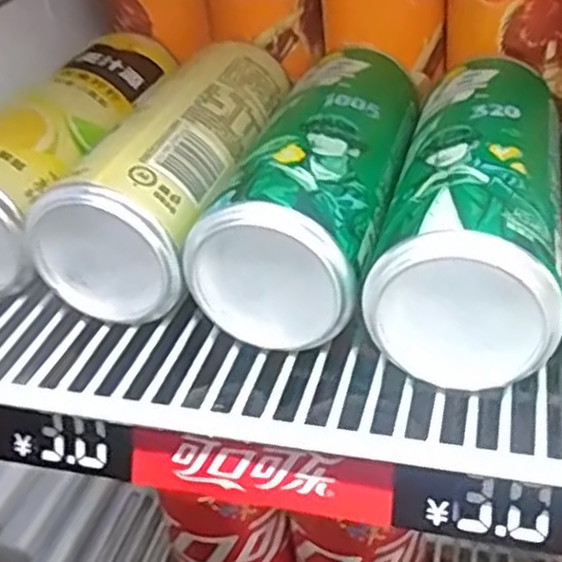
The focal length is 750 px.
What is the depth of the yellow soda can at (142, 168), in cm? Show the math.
Opposite edges: (228, 42), (85, 315)
Physical size ≈ 12.2 cm
Apparent size = √((228 − 85)² + (315 − 42)²) = 308 px
Distance from the camera = focal length × physical size ÷ apparent size = 750 × 12.2 ÷ 308 = 29.7 cm
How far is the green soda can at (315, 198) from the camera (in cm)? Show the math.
Opposite edges: (356, 46), (257, 348)
Physical size ≈ 12.0 cm
Apparent size = √((356 − 257)² + (348 − 46)²) = 318 px
Distance from the camera = focal length × physical size ÷ apparent size = 750 × 12.0 ÷ 318 = 28.3 cm
